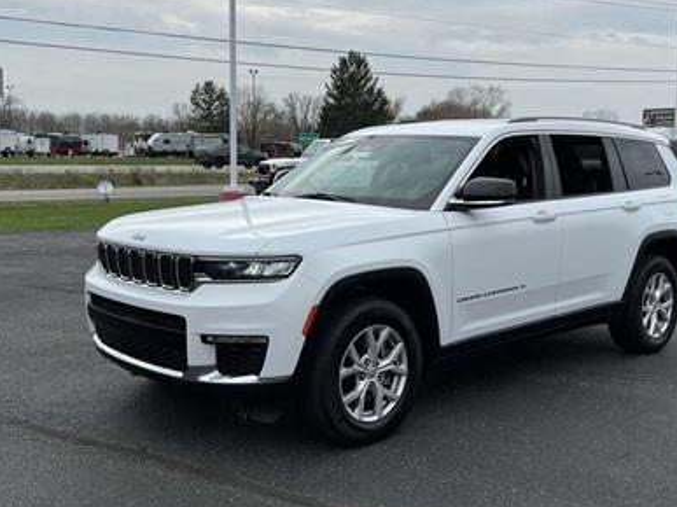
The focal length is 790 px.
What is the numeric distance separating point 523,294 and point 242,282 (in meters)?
2.14

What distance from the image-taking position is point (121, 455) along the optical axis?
439cm

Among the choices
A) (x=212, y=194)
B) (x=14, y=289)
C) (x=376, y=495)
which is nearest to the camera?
(x=376, y=495)

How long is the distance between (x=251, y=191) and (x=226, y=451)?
1477 centimetres

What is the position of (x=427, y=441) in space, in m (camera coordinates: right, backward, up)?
(0.51, -4.59, -1.08)

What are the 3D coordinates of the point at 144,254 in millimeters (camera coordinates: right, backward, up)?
(-1065, -4370, -3)

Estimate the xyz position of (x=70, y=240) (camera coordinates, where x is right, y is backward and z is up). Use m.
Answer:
(-4.71, -14.04, 0.24)

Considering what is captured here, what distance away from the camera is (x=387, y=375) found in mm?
4551

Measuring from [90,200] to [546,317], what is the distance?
23362 millimetres

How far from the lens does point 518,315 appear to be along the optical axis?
528 centimetres

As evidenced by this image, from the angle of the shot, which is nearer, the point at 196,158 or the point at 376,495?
the point at 376,495

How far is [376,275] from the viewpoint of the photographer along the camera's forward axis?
172 inches

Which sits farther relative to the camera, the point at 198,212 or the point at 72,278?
the point at 72,278

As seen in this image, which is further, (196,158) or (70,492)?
(196,158)

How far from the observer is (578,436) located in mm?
4681

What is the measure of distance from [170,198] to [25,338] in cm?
2026

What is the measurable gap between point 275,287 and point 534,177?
237 cm

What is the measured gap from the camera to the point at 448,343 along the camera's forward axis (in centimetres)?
482

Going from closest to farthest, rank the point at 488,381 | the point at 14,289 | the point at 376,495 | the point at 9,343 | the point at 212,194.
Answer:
the point at 376,495 → the point at 488,381 → the point at 9,343 → the point at 14,289 → the point at 212,194

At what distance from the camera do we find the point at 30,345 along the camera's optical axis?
6725 mm

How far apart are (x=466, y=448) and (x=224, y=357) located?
1484 mm

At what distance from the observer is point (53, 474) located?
13.6 ft

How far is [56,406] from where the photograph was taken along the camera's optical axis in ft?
17.0
